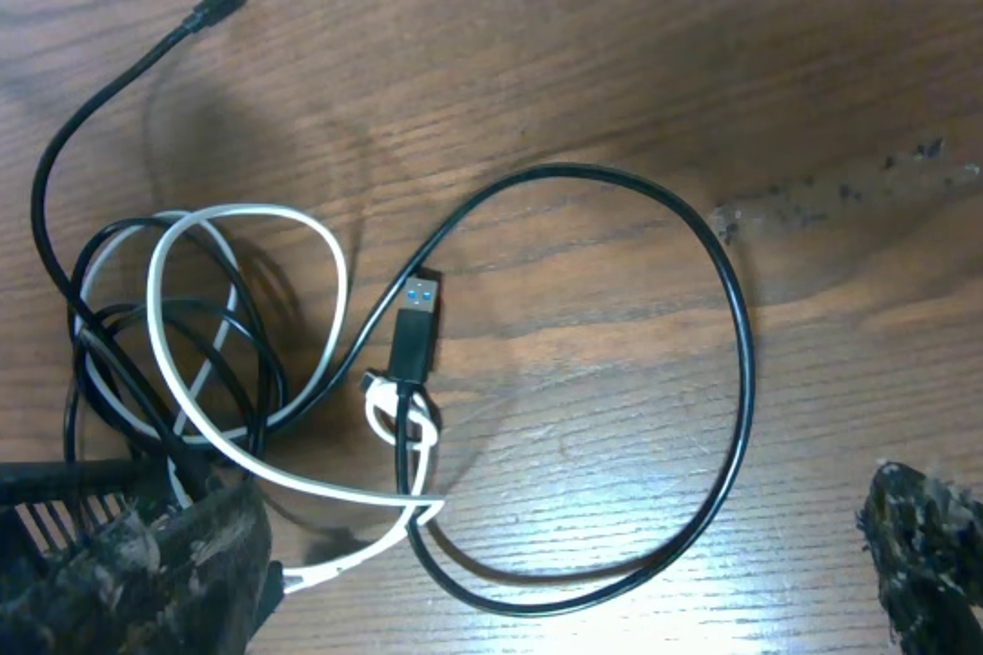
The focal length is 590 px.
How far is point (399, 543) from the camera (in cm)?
23.6
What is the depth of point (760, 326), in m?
0.199
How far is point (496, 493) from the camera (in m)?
0.225
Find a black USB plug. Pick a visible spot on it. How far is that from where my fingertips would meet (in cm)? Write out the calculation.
Where the fingertips would meet: at (550, 541), depth ≈ 9.5 cm
Black USB plug: at (414, 342), depth ≈ 22.6 cm
Ahead = object depth - fingertip depth = 22.6 - 9.5 = 13.1 cm
Right of the fingertips ≈ -5.2 cm
Down from the fingertips ≈ -2.8 cm
Distance = sqrt(ahead^2 + right^2 + down^2) = sqrt(13.1^2 + (-5.2)^2 + (-2.8)^2) = 14.4 cm
